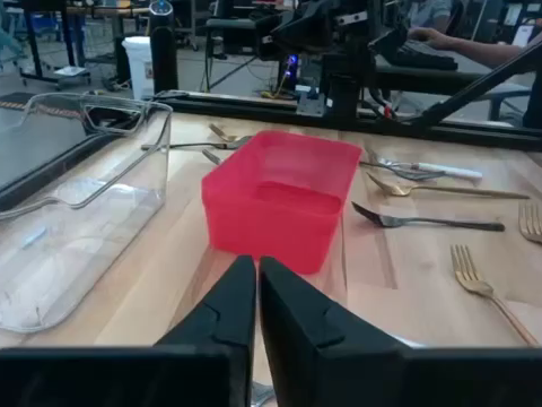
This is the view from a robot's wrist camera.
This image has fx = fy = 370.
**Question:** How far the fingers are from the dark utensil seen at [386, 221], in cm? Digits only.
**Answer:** 34.6

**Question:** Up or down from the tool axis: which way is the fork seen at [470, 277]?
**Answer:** down

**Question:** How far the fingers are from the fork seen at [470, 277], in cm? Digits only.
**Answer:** 31.1

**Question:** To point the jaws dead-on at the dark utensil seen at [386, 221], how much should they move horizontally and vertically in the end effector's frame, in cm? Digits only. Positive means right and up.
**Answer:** (17.2, -9.9)

